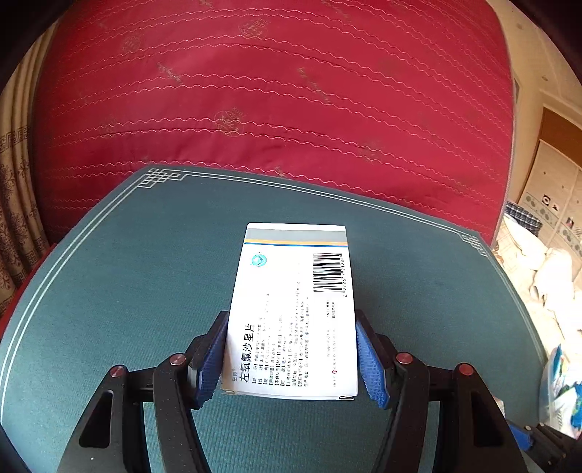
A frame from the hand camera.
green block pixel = Not in this picture.
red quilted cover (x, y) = x=272, y=91
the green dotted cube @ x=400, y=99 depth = Not visible.
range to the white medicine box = 117 millimeters.
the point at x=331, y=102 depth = 398 millimeters.
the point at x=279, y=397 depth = 91 millimeters.
